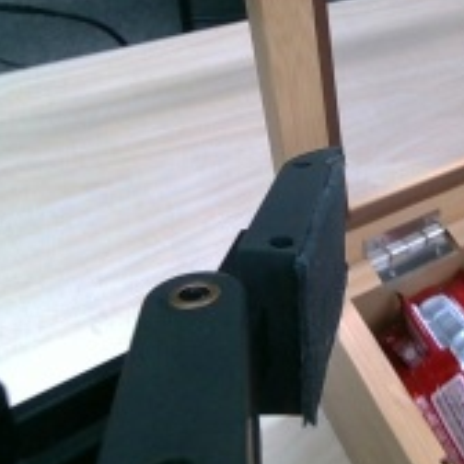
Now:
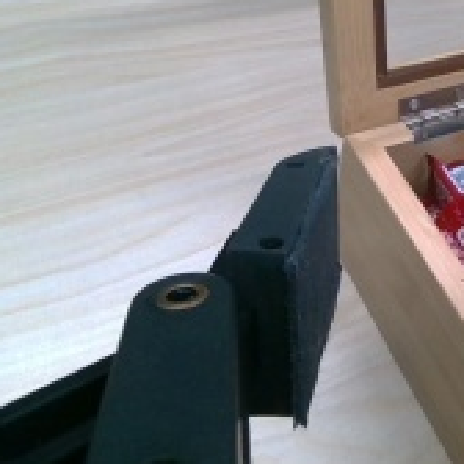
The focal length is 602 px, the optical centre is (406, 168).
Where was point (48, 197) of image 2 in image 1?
out of view
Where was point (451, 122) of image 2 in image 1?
[420, 253]
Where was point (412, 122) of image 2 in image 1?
[379, 261]
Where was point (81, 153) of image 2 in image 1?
[29, 286]
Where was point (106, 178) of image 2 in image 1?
[57, 314]
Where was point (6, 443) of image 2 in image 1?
on the gripper
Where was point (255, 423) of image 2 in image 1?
out of view
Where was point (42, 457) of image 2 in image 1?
on the gripper
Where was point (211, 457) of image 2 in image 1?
on the gripper
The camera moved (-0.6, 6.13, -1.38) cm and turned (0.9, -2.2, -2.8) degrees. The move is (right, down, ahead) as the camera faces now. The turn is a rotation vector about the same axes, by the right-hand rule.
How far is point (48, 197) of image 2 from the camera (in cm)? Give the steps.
Match in image 1: out of view, so can't triangulate
Estimated depth: about 28.8 cm
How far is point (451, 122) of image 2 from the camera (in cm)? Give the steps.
Match in image 1: (420, 253)
Lens distortion: small
Without the rotation = (420, 253) rotated by (-0.9, 2.2, 2.8) degrees = (439, 264)
Parallax in y = 264 - 122 = 142 px
Pixels from centre = 264 - 168 = 96 px
Depth = (focal length * move down - pixels from centre * move ahead) / parallax = (602 * 6.13 - 96 * (-1.38)) / 142 = (3690.26 - (-132.48)) / 142 = 3822.74 / 142 = 26.9 cm
